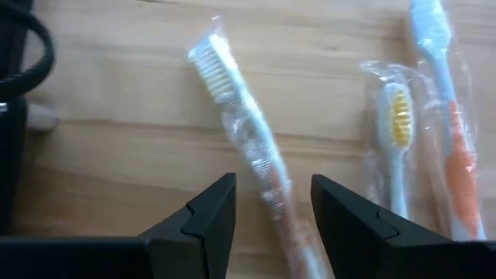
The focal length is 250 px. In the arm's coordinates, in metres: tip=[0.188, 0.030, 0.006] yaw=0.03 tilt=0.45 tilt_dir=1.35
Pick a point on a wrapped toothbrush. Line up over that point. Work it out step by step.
Wrapped toothbrush: pixel (252, 147)
Where the gripper would land: (272, 185)
Error right in the picture ≈ -0.008 m
Error up in the picture ≈ 0.017 m
Picture right, in the arm's axes = (cos(yaw), sin(yaw)) = (cos(0.03), sin(0.03)) = (1.000, 0.030)
Picture up, in the arm's axes = (-sin(yaw), cos(yaw)) = (-0.030, 1.000)
Move = error right · picture right + error up · picture up = -0.008 · (1.000, 0.030) + 0.017 · (-0.030, 1.000) = (-0.009, 0.017) m
New position = tip + move = (0.188, 0.030) + (-0.009, 0.017) = (0.179, 0.047) m
Length of the move = √((-0.009)² + 0.017²) = 0.019 m
Already lined up (within 0.02 m)? 0.019 < 0.02, so yes
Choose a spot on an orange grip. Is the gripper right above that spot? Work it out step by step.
Orange grip: pixel (454, 147)
Where the gripper would land: (272, 185)
Error right in the picture ≈ 0.080 m
Error up in the picture ≈ 0.016 m
Picture right, in the arm's axes = (cos(yaw), sin(yaw)) = (cos(0.03), sin(0.03)) = (1.000, 0.030)
Picture up, in the arm's axes = (-sin(yaw), cos(yaw)) = (-0.030, 1.000)
Move = error right · picture right + error up · picture up = 0.080 · (1.000, 0.030) + 0.016 · (-0.030, 1.000) = (0.080, 0.018) m
New position = tip + move = (0.188, 0.030) + (0.080, 0.018) = (0.268, 0.048) m
Length of the move = √(0.080² + 0.018²) = 0.082 m
Lined up (within 0.02 m)? 0.082 ≥ 0.02, so no
